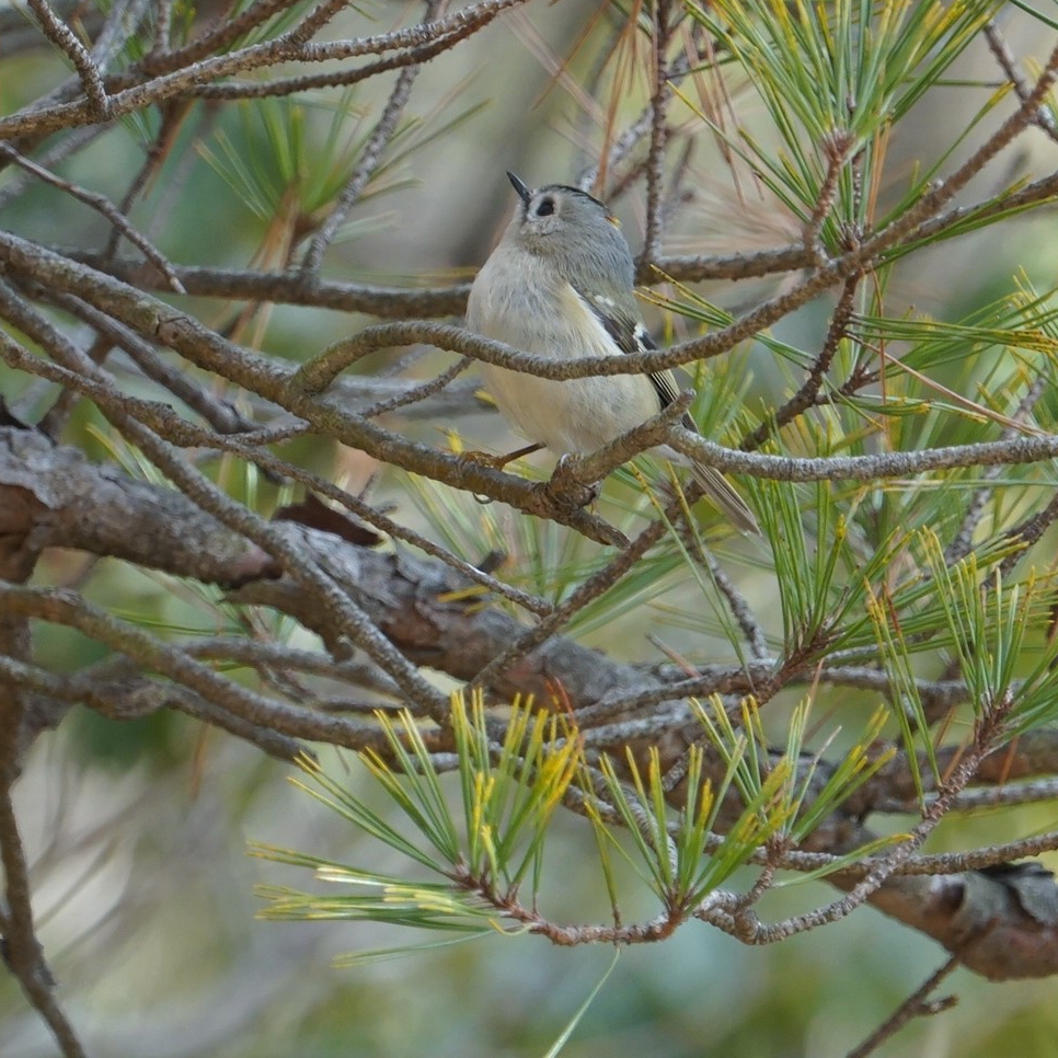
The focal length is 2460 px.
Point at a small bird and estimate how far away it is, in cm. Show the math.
Location: (576, 324)
Edge pixels: (507, 173), (745, 531)
Size in pixels = √((745 − 507)² + (531 − 173)²) = 430 px
Physical size ≈ 9.0 cm
Depth = focal length × physical size / size in pixels = 2460 × 9.0 / 430 = 51.5 cm
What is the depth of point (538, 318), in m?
0.503
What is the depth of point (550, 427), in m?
0.510
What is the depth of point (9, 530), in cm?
48.8
